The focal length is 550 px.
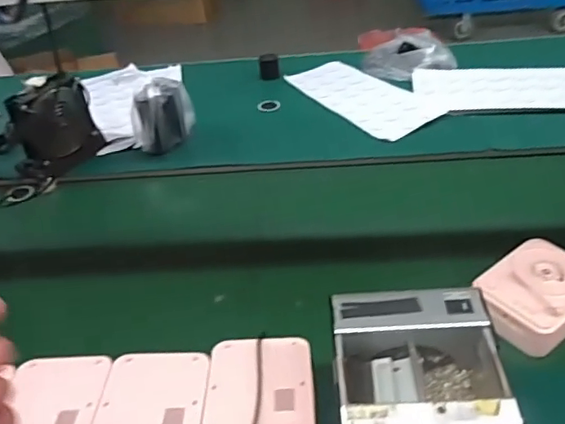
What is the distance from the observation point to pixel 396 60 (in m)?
1.10

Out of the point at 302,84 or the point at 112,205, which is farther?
the point at 302,84

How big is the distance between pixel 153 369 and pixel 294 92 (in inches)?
26.16

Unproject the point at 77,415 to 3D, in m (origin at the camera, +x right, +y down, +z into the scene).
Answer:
(-0.187, 0.186, 0.502)

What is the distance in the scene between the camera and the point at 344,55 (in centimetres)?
115.4

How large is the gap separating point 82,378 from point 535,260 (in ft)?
1.65

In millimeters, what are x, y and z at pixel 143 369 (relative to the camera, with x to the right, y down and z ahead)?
(-138, 156, 544)

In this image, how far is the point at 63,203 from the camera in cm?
95.9

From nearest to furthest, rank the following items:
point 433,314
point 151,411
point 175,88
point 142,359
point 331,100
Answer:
point 433,314
point 151,411
point 142,359
point 175,88
point 331,100

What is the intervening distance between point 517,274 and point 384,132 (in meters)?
0.40

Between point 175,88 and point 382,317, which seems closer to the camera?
point 382,317

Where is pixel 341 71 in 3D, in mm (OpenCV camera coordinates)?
(122, -290, 1135)

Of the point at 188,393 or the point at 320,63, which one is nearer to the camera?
the point at 188,393

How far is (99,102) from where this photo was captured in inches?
42.92

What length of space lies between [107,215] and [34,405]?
511 millimetres

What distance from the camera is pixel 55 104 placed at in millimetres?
893

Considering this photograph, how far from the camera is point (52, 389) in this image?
1.720 feet

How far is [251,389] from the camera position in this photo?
1.647 ft

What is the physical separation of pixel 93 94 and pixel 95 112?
6.1 cm

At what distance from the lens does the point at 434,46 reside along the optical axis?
110.0cm

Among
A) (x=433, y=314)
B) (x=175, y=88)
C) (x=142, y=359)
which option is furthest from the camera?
(x=175, y=88)

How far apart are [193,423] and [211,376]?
51mm

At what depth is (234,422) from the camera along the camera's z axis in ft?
1.56
